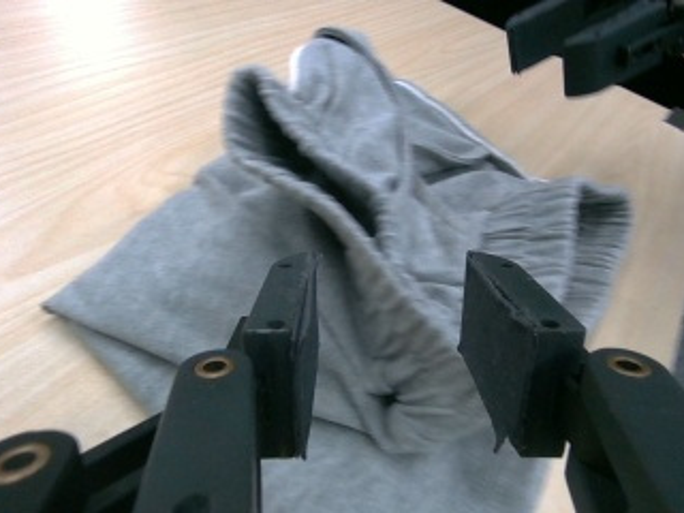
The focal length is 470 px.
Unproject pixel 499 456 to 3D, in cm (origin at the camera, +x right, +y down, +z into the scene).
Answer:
(6.0, 7.7, 17.5)

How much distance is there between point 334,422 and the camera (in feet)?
0.547

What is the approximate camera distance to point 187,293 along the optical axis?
0.595 ft

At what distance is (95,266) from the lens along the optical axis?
7.31 inches

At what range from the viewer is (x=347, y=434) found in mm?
172

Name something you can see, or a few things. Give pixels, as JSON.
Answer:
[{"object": "garment", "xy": [372, 180]}]

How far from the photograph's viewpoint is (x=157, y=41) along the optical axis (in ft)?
1.115

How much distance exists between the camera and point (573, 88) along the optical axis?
7.24 inches

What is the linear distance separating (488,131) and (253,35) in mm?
204

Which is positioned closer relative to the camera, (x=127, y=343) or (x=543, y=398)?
(x=543, y=398)

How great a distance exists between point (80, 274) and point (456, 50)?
0.394 m

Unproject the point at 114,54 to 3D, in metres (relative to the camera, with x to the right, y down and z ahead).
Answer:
(-0.154, -0.137, 0.316)

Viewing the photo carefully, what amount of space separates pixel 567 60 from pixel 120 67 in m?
0.271

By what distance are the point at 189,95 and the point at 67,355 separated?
0.191 meters

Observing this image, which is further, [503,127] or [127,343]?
[503,127]

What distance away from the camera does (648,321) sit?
246 mm

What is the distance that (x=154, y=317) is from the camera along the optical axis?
17.6 centimetres

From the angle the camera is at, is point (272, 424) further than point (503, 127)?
No
